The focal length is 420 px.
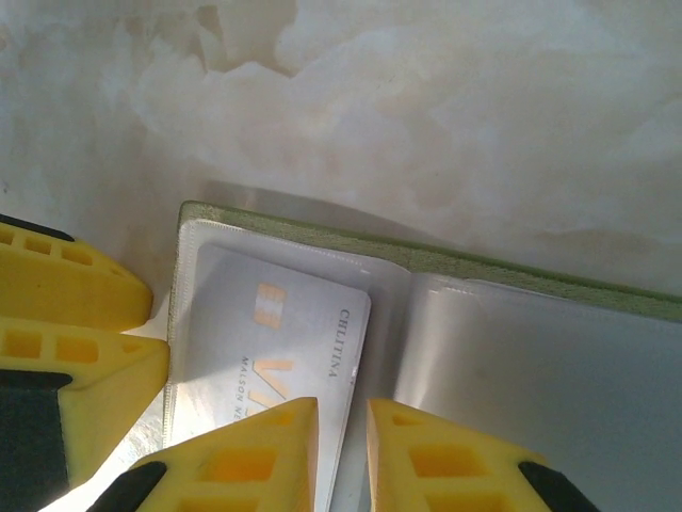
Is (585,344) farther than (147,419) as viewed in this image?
No

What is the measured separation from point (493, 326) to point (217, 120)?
104 mm

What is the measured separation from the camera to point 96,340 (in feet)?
0.372

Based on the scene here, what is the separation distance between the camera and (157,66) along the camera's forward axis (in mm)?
146

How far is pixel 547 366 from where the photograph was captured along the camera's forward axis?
3.54 inches

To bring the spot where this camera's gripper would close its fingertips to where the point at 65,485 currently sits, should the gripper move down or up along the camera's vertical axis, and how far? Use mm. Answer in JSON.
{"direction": "down", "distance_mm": 22}

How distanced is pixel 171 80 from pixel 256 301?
0.087m

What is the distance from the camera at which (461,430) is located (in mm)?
74

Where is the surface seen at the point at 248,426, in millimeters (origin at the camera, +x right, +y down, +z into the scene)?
(-17, 30, 76)

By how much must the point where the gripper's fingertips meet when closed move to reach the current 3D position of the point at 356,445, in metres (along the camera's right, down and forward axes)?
(0.003, 0.012, 0.013)

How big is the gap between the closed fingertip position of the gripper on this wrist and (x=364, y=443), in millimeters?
17

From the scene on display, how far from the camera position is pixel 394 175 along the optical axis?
10.8 cm

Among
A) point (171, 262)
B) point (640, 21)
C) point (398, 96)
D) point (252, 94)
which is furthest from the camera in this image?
point (171, 262)

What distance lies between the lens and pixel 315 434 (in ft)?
0.285

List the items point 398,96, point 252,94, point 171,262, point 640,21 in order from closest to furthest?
point 640,21, point 398,96, point 252,94, point 171,262

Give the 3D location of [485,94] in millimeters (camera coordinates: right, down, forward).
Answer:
(33, -38, 97)

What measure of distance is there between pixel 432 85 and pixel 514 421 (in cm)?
8.1

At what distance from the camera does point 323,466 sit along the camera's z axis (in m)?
0.109

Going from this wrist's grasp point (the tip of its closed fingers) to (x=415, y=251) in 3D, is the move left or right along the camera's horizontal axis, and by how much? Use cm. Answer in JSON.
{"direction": "right", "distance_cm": 1.8}

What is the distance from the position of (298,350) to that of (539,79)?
0.279 feet

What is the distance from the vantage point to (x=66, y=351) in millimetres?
107

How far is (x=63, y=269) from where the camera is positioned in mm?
134

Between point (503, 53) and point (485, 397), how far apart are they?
0.256ft

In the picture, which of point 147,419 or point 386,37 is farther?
point 147,419

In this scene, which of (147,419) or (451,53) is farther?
(147,419)

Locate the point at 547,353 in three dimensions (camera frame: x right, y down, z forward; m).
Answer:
(0.044, 0.020, 0.090)
